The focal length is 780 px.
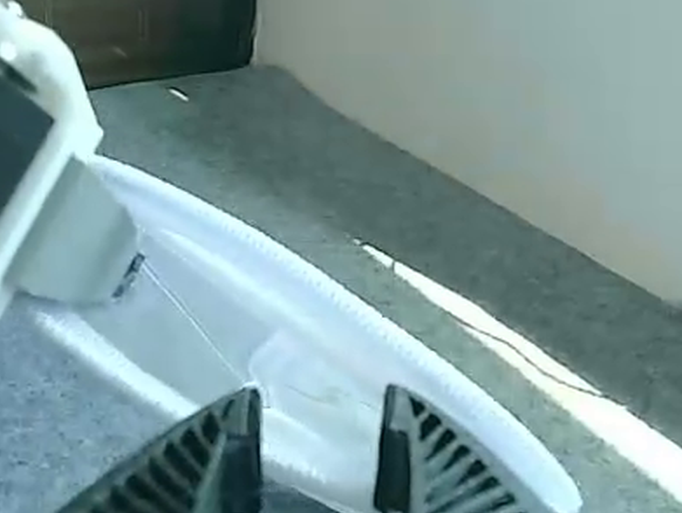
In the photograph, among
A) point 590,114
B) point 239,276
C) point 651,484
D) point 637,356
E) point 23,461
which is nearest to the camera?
point 239,276

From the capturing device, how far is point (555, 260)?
530mm

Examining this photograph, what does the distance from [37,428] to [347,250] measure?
8.96 inches

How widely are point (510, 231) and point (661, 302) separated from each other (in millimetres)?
109

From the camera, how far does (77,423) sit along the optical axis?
357 millimetres

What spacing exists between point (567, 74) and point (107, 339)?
430 millimetres

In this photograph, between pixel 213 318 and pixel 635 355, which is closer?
pixel 213 318

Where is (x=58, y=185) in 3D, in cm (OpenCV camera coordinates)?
(-4.6, -1.2, 12.7)

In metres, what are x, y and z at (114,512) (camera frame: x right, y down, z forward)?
(-0.027, 0.031, 0.094)

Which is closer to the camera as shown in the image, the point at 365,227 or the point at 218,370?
the point at 218,370

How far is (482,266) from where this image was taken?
513 millimetres

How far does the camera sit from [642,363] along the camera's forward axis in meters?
0.45

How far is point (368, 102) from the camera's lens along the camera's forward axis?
26.26 inches

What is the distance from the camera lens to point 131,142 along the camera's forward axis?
1.966ft

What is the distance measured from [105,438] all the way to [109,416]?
0.046 feet

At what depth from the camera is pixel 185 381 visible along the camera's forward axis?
6.62 inches

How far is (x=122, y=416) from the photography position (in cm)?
36.3

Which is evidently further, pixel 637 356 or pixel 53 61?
pixel 637 356

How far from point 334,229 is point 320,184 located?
0.06 m

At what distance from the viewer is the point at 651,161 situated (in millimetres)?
488

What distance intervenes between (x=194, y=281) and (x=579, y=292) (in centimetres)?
38.6

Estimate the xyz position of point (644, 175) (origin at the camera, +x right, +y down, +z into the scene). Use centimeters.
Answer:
(18.7, -5.0, 49.4)

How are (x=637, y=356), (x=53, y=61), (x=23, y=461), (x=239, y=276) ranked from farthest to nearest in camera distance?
(x=637, y=356)
(x=23, y=461)
(x=239, y=276)
(x=53, y=61)
